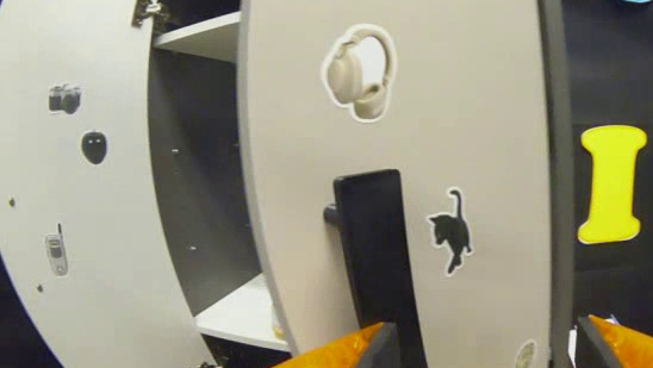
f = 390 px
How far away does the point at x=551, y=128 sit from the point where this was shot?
Around 29.5 cm.
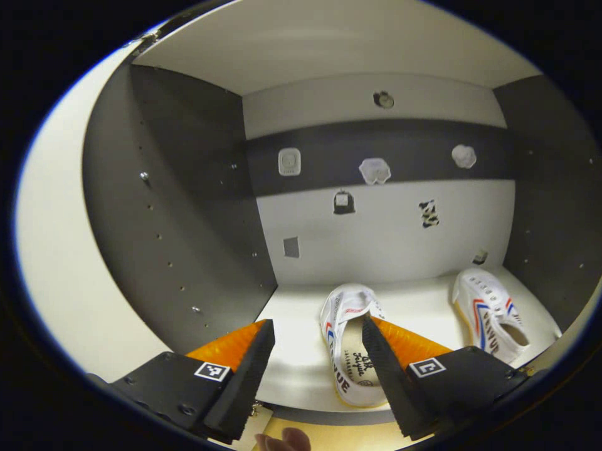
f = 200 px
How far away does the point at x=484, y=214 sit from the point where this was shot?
Around 24.2 cm.
